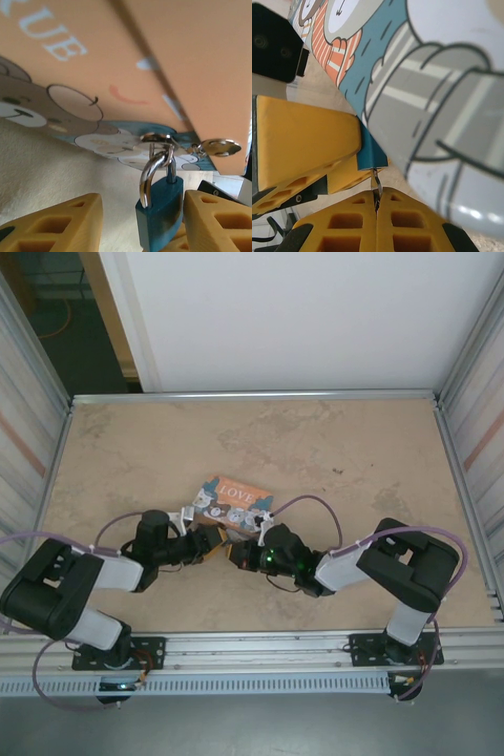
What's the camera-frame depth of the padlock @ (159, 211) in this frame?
83mm
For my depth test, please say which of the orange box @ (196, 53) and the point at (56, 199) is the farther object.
the point at (56, 199)
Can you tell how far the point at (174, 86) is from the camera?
44mm
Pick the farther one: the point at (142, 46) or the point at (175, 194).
the point at (175, 194)
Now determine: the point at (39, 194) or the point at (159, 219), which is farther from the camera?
the point at (39, 194)
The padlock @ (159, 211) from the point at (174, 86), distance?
57mm
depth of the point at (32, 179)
103mm
